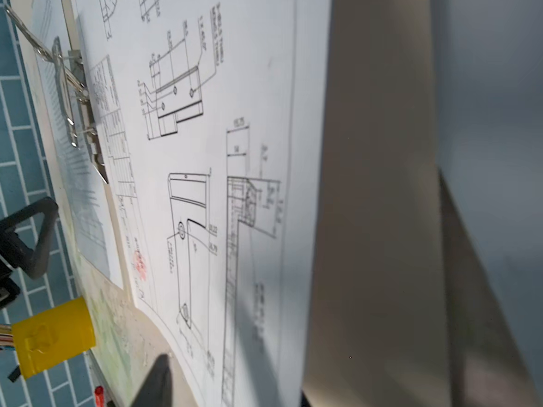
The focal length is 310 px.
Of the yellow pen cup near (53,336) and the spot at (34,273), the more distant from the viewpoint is the yellow pen cup near (53,336).
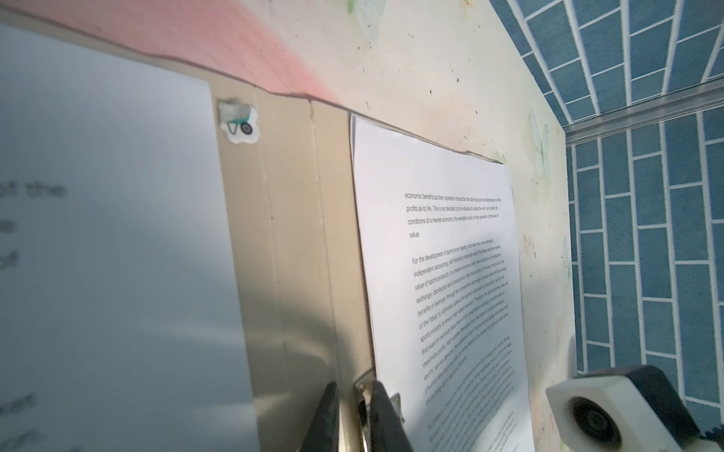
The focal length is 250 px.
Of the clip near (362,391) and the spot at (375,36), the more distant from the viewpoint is the spot at (375,36).
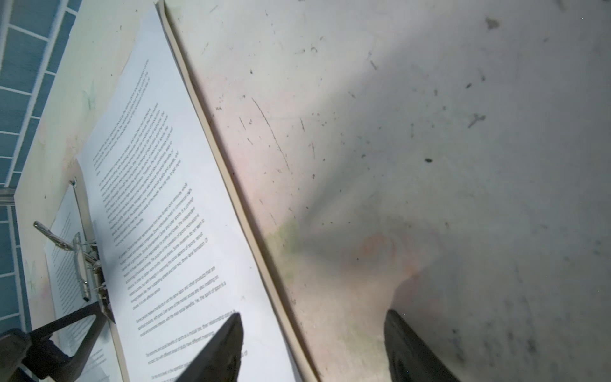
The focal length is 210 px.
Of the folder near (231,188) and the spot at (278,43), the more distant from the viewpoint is the folder near (231,188).
